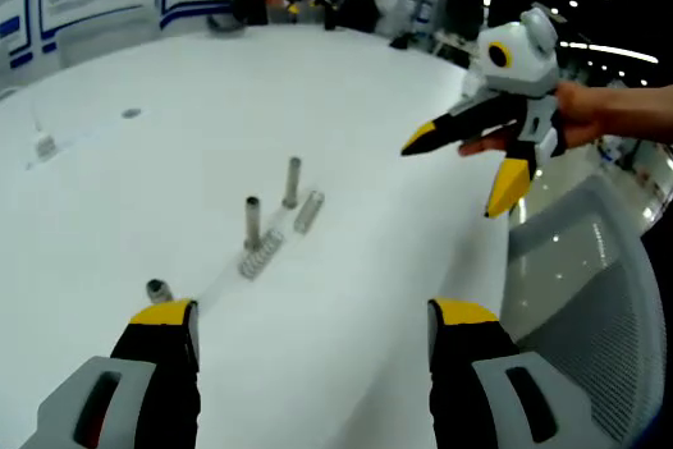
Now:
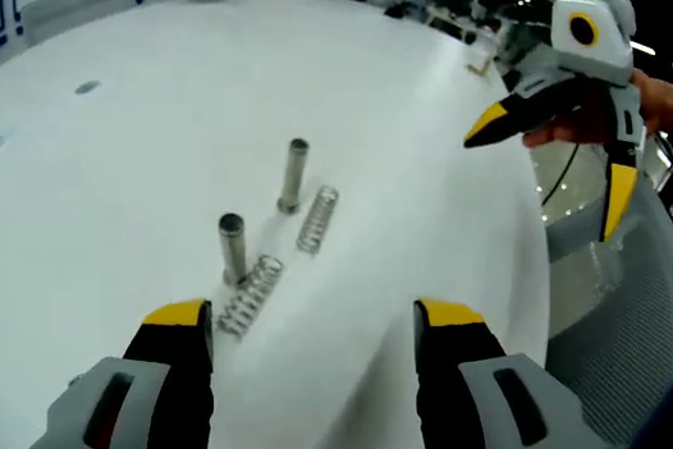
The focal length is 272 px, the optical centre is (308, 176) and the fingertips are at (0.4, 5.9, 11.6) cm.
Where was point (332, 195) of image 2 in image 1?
[319, 197]
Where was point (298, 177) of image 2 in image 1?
[295, 184]
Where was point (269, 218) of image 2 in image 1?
[276, 210]
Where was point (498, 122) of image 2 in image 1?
[427, 136]
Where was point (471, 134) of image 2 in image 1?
[406, 146]
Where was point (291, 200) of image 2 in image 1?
[291, 199]
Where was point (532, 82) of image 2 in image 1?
[464, 102]
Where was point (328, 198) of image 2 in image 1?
[316, 200]
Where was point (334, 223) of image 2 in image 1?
[320, 217]
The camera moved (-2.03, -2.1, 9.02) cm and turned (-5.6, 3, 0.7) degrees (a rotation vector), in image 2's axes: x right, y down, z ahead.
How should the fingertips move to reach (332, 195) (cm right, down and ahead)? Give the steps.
Match in image 1: (319, 197)
Lens distortion: small
With the camera's turn undone = (319, 197) rotated by (5.6, -3, -0.7) degrees = (305, 170)
Shift in x = 305 - 332 = -27 px
Pixels from centre = 305 - 308 = -3 px
Depth = (focal length * move right - pixels from centre * move ahead) / shift = (272 * (-2.03) - (-3) * 9.02) / (-27) = (-552.16 - (-27.06)) / (-27) = -525.1 / (-27) = 19.4 cm
Right of the camera = (x - centre x) * depth / focal length = (332 - 308) * 19.4 / 272 = 1.7 cm
Down from the camera = (y - centre y) * depth / focal length = (195 - 176) * 19.4 / 272 = 1.4 cm
From the fingertips = (right, down, depth) - fingertips = (1.7, 1.4, 19.4) - (0.4, 5.9, 11.6) = (1.3, -4.5, 7.8) cm
Is that point where the fingertips would close? no
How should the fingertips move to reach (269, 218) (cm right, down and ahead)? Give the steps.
Match in image 1: (276, 210)
Lens distortion: small
With the camera's turn undone = (276, 210) rotated by (5.6, -3, -0.7) degrees = (262, 184)
Shift in y = 184 - 218 = -34 px
Pixels from centre = 184 - 176 = 8 px
Depth = (focal length * move down - pixels from centre * move ahead) / shift = (272 * (-2.1) - 8 * 9.02) / (-34) = (-571.2 - 72.16) / (-34) = -643.36 / (-34) = 18.9 cm
Right of the camera = (x - centre x) * depth / focal length = (269 - 308) * 18.9 / 272 = -2.7 cm
Down from the camera = (y - centre y) * depth / focal length = (218 - 176) * 18.9 / 272 = 2.9 cm
From the fingertips = (right, down, depth) - fingertips = (-2.7, 2.9, 18.9) - (0.4, 5.9, 11.6) = (-3.1, -3.0, 7.3) cm
Is that point where the fingertips would close? no
